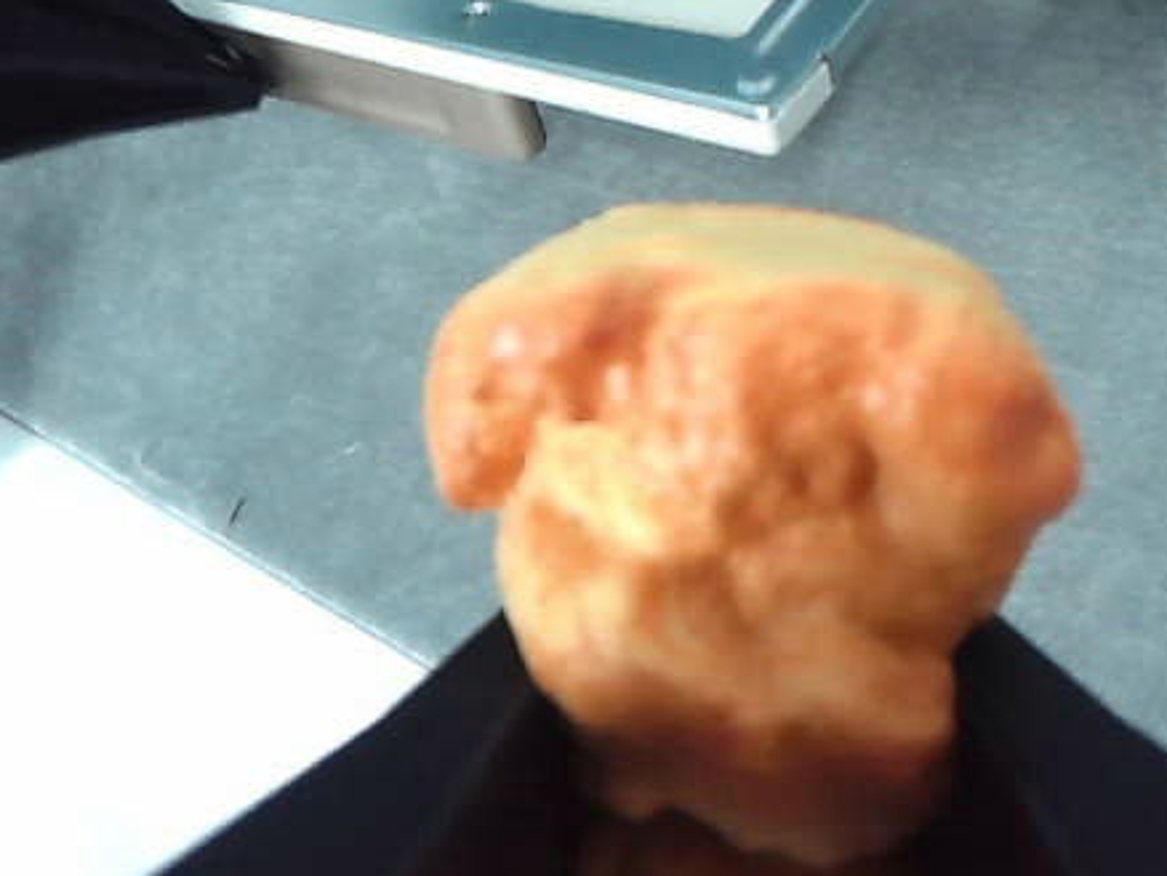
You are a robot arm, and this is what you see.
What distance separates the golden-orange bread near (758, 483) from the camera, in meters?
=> 0.080 meters
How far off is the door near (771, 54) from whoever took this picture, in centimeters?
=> 21.3 centimeters
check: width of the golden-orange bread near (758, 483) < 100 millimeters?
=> Yes
